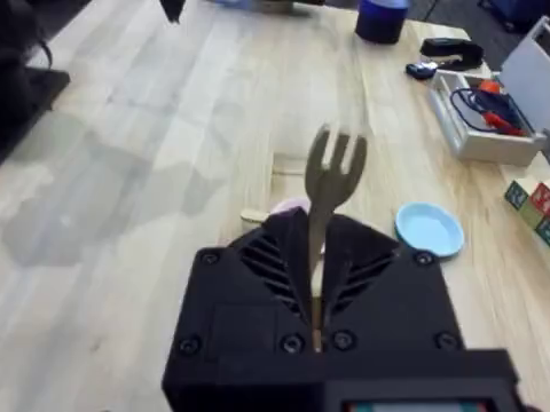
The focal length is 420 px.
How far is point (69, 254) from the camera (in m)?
0.382
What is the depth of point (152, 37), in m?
0.707
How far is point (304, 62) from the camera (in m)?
0.732
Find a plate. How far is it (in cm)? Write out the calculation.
Position in the image: (427, 228)
Opposite edges: (397, 216), (463, 240)
Size in the image = √((463 - 397)² + (240 - 216)²) = 70 px
Actual size ≈ 7.6 cm
Depth = focal length × actual size / size in the image = 420 × 7.6 / 70 = 45.6 cm
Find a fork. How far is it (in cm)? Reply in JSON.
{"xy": [331, 184], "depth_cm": 20.0}
